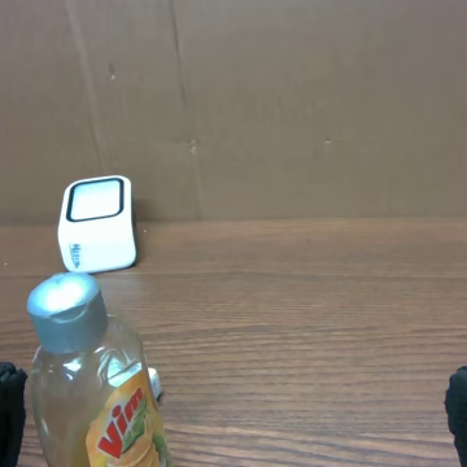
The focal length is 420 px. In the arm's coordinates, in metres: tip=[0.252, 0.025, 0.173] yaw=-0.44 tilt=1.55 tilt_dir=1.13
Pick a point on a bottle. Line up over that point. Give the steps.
Bottle: pixel (92, 401)
Where the gripper would land: below the image
Offset right in the image ≈ -0.077 m
Offset up in the image ≈ 0.067 m
Image right, in the arm's axes = (cos(yaw), sin(yaw)) = (cos(-0.44), sin(-0.44)) = (0.905, -0.426)
Image up, in the arm's axes = (-sin(yaw), cos(yaw)) = (0.426, 0.905)
Move = offset right · image right + offset up · image up = -0.077 · (0.905, -0.426) + 0.067 · (0.426, 0.905) = (-0.041, 0.093) m
Target = tip + move = (0.252, 0.025) + (-0.041, 0.093) = (0.211, 0.118) m
Length of the move = √((-0.041)² + 0.093²) = 0.102 m
Lined up to begin with (within 0.02 m)? 0.102 ≥ 0.02, so no
